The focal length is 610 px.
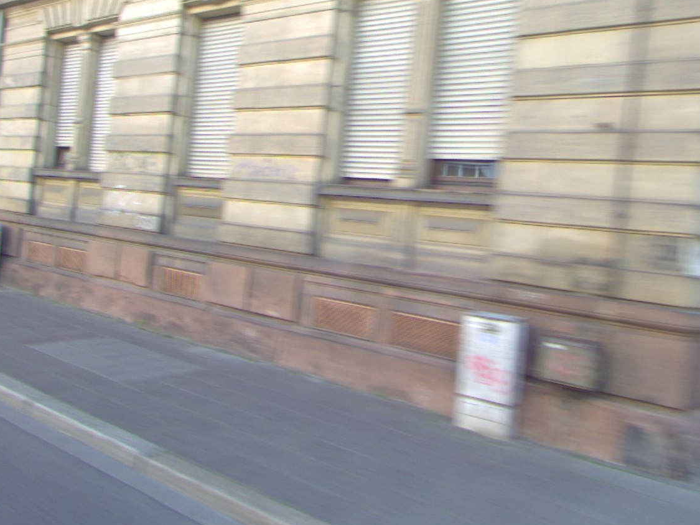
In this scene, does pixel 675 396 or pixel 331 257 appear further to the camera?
pixel 331 257

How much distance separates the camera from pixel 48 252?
10.4m

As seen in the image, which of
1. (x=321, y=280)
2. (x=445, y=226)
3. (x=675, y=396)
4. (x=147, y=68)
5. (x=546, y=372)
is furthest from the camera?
(x=147, y=68)

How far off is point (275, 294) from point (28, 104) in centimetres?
681

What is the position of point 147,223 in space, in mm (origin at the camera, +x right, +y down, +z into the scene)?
(-2701, -501, 8583)

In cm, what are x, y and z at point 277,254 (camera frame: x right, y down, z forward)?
(-80, -9, 699)

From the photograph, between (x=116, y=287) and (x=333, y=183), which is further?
(x=116, y=287)

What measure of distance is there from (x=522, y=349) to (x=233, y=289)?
3663 mm

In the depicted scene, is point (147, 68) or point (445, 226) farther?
point (147, 68)

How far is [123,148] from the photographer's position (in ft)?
29.6

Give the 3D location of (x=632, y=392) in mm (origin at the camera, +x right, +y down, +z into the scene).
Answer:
(2102, 933, 4388)

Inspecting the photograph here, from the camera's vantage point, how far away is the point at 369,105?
666 cm

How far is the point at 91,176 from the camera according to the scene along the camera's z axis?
381 inches

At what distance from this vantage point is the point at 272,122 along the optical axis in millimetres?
7176

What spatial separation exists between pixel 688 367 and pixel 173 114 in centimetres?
691

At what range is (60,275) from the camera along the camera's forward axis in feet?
32.3

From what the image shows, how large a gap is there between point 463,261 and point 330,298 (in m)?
1.54

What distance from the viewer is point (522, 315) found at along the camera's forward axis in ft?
16.4

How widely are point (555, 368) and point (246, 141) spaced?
4480 mm

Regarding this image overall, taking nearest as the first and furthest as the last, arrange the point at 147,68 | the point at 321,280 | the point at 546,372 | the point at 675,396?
the point at 675,396
the point at 546,372
the point at 321,280
the point at 147,68

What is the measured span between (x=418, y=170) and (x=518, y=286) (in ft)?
5.15

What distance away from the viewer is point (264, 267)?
276 inches

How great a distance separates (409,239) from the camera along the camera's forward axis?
19.8 ft
